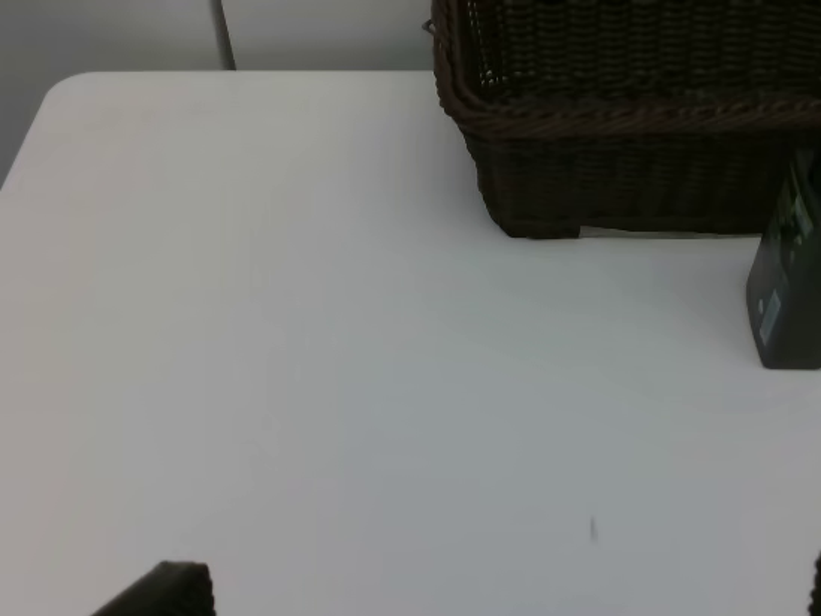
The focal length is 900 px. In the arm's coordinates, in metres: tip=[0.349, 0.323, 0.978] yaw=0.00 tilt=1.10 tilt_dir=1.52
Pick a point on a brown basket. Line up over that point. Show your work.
Brown basket: at (646, 115)
Going straight down, the gripper lands: below the image
Gap right in the image ~ 0.094 m
Gap up in the image ~ 0.330 m
Image right, in the arm's axes = (cos(yaw), sin(yaw)) = (cos(0.00), sin(0.00)) = (1.000, 0.000)
Image up, in the arm's axes = (-sin(yaw), cos(yaw)) = (0.000, 1.000)
Move = gap right * image right + gap up * image up = 0.094 * (1.000, 0.000) + 0.330 * (0.000, 1.000) = (0.094, 0.330) m
New position = tip + move = (0.349, 0.323) + (0.094, 0.330) = (0.443, 0.653) m
Distance to move = sqrt(0.094**2 + 0.330**2) = 0.343 m
Lined up before the move (within 0.02 m)? 0.343 >= 0.02, so no
